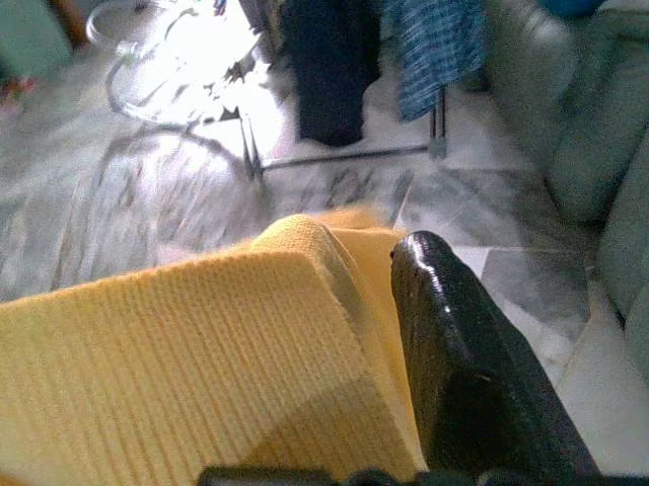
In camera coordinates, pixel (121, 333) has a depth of 7 cm.
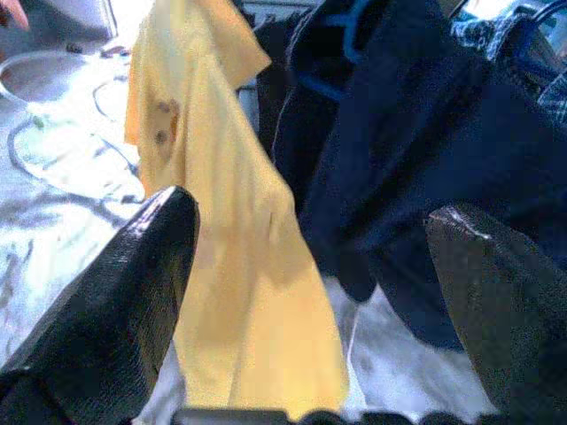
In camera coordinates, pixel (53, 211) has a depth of 110 cm.
